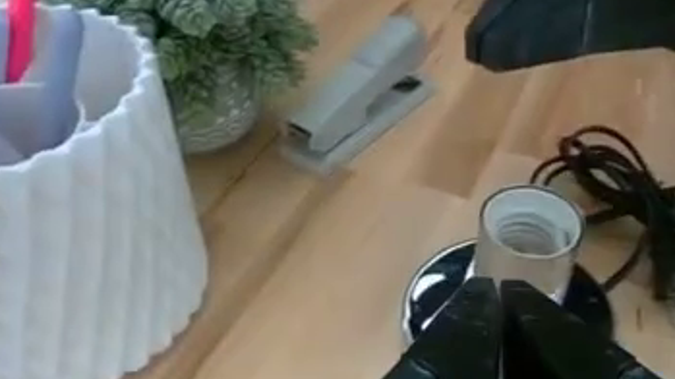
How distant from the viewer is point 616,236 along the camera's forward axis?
323 mm

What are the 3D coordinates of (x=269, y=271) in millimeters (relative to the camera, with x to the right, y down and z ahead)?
(-33, 41, 321)

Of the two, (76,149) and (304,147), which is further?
(304,147)

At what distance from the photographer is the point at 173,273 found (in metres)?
0.270

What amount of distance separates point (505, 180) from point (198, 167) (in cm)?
18.1

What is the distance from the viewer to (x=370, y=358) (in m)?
0.279

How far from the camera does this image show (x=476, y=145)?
0.387 metres

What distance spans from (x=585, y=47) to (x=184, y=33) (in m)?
0.190

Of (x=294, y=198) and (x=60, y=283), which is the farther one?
(x=294, y=198)

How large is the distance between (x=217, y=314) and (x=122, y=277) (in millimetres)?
68

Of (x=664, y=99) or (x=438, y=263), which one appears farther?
(x=664, y=99)

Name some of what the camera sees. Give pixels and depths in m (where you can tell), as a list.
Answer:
- ribbed white cup [10, 240]: 0.208 m
- shiny round metal lamp socket [532, 233]: 0.240 m
- black cord [672, 234]
- flat grey stapler [358, 97]: 0.375 m

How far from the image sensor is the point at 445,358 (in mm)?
72

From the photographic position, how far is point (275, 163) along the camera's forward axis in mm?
383

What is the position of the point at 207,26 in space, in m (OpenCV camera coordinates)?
(-0.057, -0.074, 0.295)

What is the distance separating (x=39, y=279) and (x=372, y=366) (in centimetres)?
13.5

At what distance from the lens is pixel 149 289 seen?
25.9 centimetres

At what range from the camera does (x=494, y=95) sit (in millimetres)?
429
